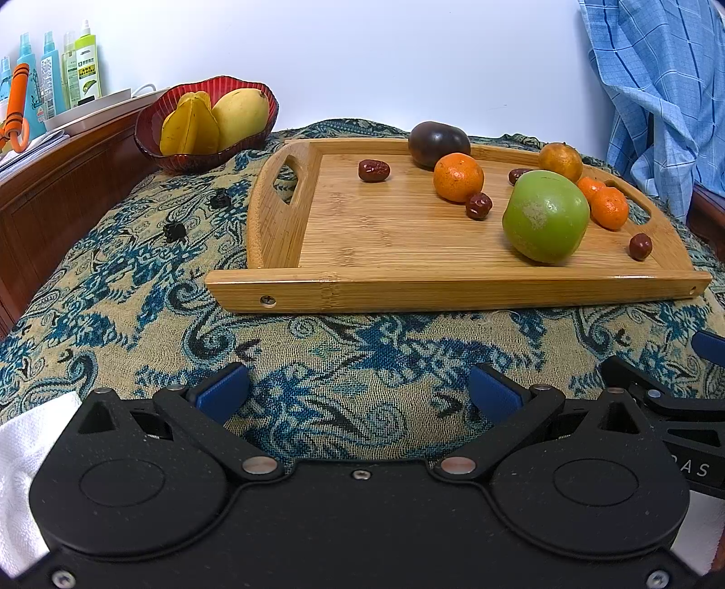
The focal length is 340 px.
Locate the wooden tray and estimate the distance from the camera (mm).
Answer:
(385, 236), 225 mm

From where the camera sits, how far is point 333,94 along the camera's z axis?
587 mm

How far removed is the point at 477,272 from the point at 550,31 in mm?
712

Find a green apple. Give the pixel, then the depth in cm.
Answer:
(546, 216), 17.2 cm

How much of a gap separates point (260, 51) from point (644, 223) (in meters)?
0.674

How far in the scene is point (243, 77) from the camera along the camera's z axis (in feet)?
1.803

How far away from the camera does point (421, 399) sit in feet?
0.471

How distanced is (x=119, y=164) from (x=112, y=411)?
49.2 centimetres

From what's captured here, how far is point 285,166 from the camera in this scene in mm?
343

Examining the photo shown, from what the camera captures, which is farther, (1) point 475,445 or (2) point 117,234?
(2) point 117,234

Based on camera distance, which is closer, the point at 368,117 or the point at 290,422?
the point at 290,422

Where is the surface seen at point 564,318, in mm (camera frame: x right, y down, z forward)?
(123, 20, 177)

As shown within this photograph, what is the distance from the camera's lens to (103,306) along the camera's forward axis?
186 millimetres

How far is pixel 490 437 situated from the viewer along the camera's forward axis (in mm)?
66

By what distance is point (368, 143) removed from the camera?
0.354 metres

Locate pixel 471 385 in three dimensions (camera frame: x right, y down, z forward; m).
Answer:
(0.046, 0.042, 0.132)

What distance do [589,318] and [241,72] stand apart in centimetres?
68.6

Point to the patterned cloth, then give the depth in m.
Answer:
[136, 308], 0.183 m

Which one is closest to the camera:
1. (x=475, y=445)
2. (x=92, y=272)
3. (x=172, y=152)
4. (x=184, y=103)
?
(x=475, y=445)

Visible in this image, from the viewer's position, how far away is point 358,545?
1.58 inches
